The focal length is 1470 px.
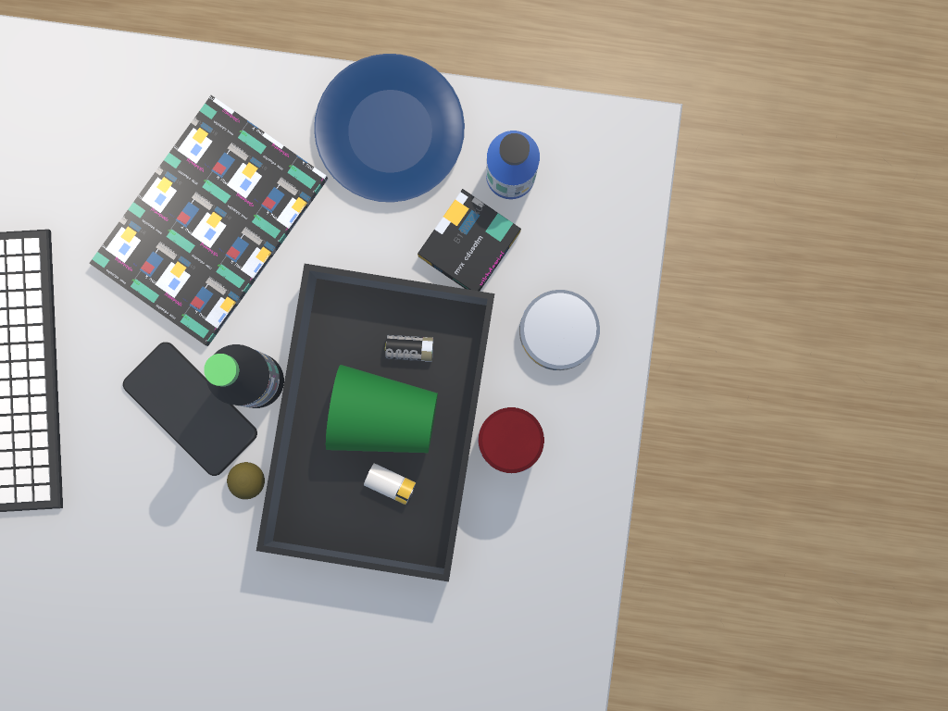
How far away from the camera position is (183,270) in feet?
5.179

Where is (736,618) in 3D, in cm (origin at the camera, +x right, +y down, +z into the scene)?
(38.9, 39.0, 217.7)

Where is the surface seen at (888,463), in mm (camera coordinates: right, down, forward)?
(618, 161, 2192)

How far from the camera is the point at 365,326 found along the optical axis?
159.2cm

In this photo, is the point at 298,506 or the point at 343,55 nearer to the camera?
the point at 298,506

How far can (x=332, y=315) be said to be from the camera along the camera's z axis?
1.592m

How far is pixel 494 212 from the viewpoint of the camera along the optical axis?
1573 mm

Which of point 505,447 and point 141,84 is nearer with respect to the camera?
point 505,447

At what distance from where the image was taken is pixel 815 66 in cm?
222.8

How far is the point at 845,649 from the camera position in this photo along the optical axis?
2175 millimetres

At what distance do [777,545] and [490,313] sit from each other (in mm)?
857

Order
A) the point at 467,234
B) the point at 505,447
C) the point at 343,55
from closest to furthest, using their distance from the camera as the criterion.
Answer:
the point at 505,447, the point at 467,234, the point at 343,55

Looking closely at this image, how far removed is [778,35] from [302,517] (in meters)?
1.130

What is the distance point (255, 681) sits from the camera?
157.1 centimetres

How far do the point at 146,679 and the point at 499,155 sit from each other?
2.196 feet

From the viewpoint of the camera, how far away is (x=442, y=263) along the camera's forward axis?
156.9cm

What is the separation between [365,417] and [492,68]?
2.924 feet
